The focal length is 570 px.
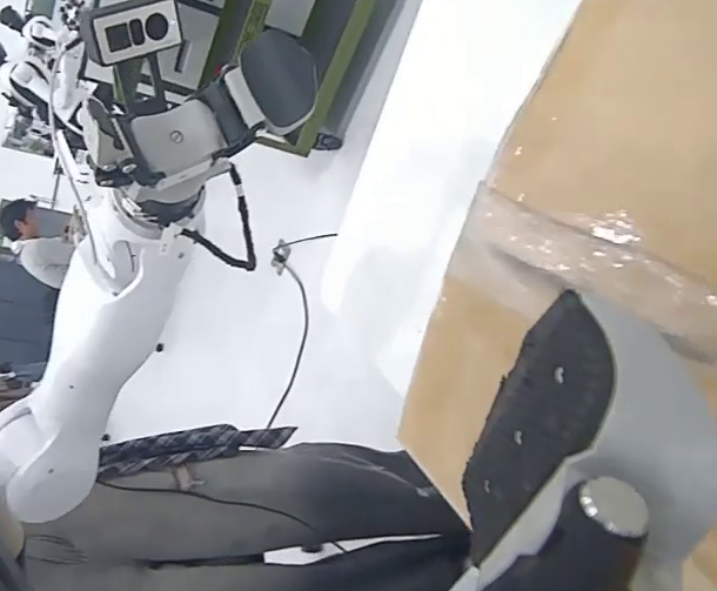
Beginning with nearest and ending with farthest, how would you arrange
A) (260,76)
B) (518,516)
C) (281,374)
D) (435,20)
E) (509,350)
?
(518,516) < (509,350) < (260,76) < (435,20) < (281,374)

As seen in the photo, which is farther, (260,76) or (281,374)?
(281,374)

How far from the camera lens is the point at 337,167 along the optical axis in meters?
1.970

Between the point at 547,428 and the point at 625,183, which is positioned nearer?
the point at 547,428

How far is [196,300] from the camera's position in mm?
2860

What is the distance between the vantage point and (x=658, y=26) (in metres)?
0.216

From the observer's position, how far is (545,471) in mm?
84

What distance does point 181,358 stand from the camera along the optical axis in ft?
9.515

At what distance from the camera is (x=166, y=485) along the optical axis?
2.592ft

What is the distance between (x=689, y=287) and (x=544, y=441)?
13.4 cm

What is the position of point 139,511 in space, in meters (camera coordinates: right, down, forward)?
(-0.309, 0.308, 0.744)

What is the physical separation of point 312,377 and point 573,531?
1.871m

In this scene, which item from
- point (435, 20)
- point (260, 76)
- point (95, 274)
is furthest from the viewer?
point (435, 20)

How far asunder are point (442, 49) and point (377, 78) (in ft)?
4.387

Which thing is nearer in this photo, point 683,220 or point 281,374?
point 683,220

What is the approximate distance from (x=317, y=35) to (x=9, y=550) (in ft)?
6.420

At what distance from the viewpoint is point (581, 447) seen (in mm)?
82

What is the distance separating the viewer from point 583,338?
92 mm

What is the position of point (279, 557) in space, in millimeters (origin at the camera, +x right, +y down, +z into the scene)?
(-127, 411, 866)

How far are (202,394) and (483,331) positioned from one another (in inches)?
98.92

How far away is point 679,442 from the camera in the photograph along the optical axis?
0.082 m

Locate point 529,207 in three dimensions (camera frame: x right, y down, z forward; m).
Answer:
(0.069, -0.036, 0.250)

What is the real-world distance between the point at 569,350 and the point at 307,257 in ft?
6.485
